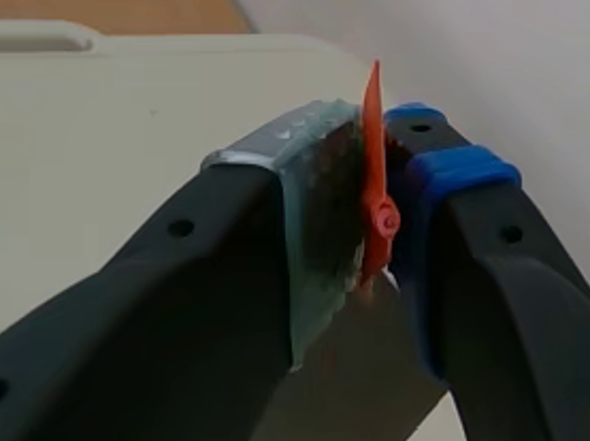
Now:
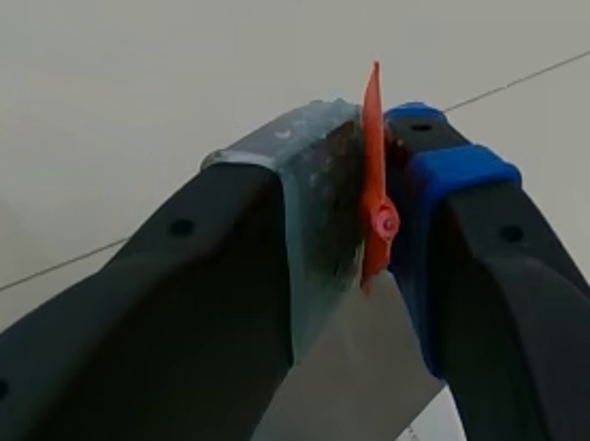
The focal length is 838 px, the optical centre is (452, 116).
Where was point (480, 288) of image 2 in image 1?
on the gripper
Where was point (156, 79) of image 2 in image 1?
hidden
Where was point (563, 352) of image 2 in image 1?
on the gripper
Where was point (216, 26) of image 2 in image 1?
hidden
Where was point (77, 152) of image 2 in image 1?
out of view
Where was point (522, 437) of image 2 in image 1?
on the gripper
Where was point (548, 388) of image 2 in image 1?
on the gripper
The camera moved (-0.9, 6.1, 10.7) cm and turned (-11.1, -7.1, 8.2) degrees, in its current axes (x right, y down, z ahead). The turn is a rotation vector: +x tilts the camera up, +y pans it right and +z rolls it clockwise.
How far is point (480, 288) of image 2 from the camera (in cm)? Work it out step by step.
Same point in image 1: it moves with the camera, so can't triangulate
Depth ≈ 8.6 cm
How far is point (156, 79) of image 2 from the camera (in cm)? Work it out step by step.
Same point in image 1: hidden, so can't triangulate
Depth ≈ 33.0 cm
